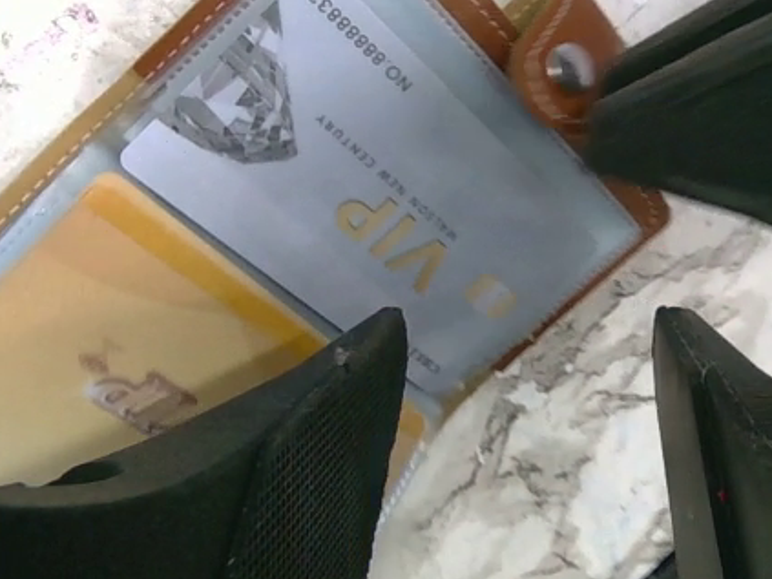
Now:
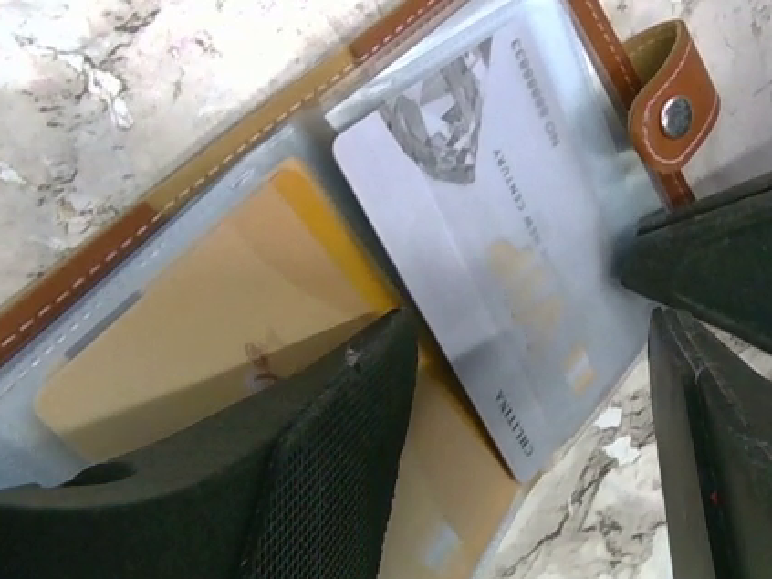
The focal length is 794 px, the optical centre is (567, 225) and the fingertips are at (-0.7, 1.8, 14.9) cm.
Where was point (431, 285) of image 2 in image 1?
[277, 258]
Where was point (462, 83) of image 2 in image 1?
[252, 62]
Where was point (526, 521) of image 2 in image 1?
[435, 475]
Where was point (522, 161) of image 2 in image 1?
[360, 119]
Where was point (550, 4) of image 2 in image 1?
out of view
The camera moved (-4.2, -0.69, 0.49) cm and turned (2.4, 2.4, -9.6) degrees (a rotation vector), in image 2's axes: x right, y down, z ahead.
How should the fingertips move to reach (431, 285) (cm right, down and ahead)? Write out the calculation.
In image 1: (277, 258)
Lens distortion: small
With the camera's turn undone = (277, 258) rotated by (-2.4, -2.4, 9.6) degrees = (234, 239)
Disparity in x = 234 - 431 = -197 px
Pixels from centre = 234 - 567 = -333 px
Depth = (focal length × move right - pixels from centre × move ahead) / disparity = (794 × (-4.2) - (-333) × 0.49) / (-197) = (-3334.8 - (-163.17)) / (-197) = -3171.63 / (-197) = 16.1 cm
Right of the camera = (x - centre x) × depth / focal length = (431 - 567) × 16.1 / 794 = -2.8 cm
Down from the camera = (y - centre y) × depth / focal length = (285 - 225) × 16.1 / 794 = 1.2 cm
From the fingertips = (right, down, depth) - fingertips = (-2.8, 1.2, 16.1) - (-0.7, 1.8, 14.9) = (-2.1, -0.6, 1.2) cm
Between the fingers? maybe
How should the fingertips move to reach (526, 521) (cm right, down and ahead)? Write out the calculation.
In image 1: (435, 475)
Lens distortion: small
With the camera's turn undone = (435, 475) rotated by (-2.4, -2.4, 9.6) degrees = (355, 485)
Disparity in x = 355 - 526 = -171 px
Pixels from centre = 355 - 567 = -212 px
Depth = (focal length × move right - pixels from centre × move ahead) / disparity = (794 × (-4.2) - (-212) × 0.49) / (-171) = (-3334.8 - (-103.88)) / (-171) = -3230.92 / (-171) = 18.9 cm
Right of the camera = (x - centre x) × depth / focal length = (526 - 567) × 18.9 / 794 = -1.0 cm
Down from the camera = (y - centre y) × depth / focal length = (521 - 225) × 18.9 / 794 = 7.0 cm
From the fingertips = (right, down, depth) - fingertips = (-1.0, 7.0, 18.9) - (-0.7, 1.8, 14.9) = (-0.3, 5.2, 4.0) cm
Between the fingers? no
